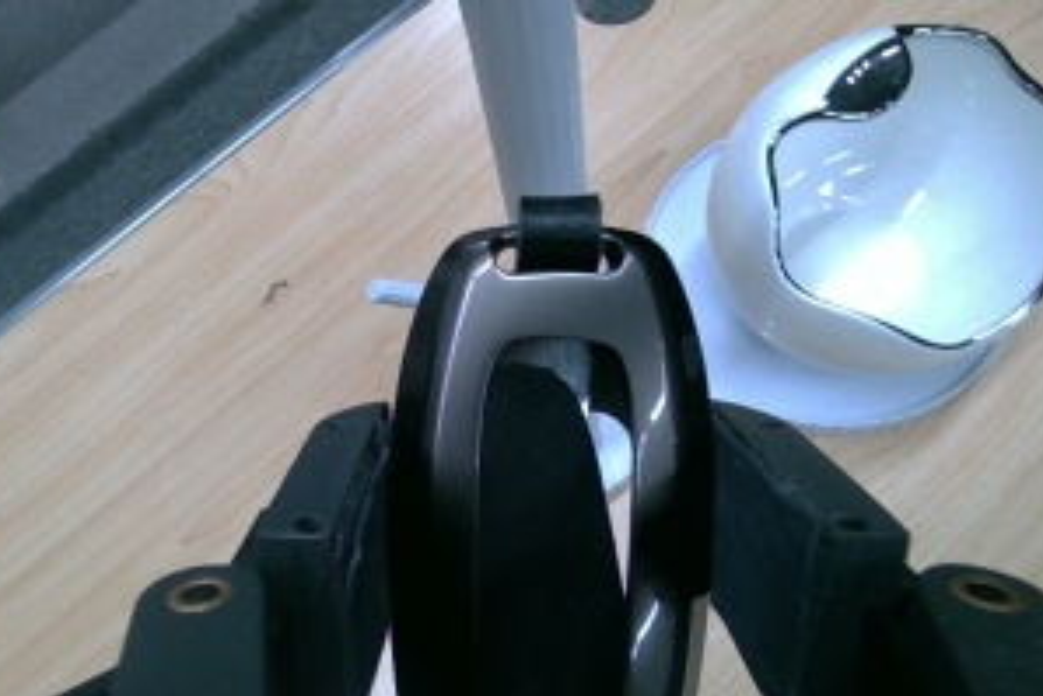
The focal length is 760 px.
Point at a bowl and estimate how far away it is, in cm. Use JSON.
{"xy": [894, 201], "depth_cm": 34.6}
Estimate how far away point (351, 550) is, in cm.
8.1
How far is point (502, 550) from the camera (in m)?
0.094
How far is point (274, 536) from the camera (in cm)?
7.3
